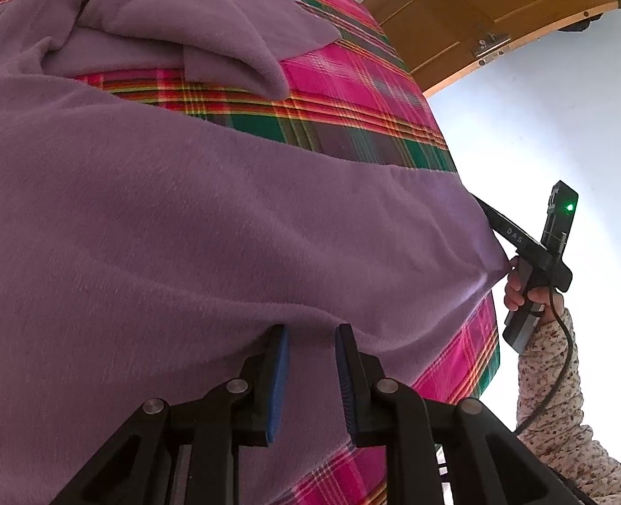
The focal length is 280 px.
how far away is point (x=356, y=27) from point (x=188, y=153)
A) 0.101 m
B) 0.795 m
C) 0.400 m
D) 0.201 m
C)

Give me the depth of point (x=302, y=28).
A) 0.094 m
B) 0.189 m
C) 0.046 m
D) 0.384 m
B)

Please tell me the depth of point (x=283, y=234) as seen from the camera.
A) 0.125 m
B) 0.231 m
A)

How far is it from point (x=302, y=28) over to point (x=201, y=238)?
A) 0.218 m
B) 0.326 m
A)

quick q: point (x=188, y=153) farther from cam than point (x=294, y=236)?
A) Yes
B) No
B)

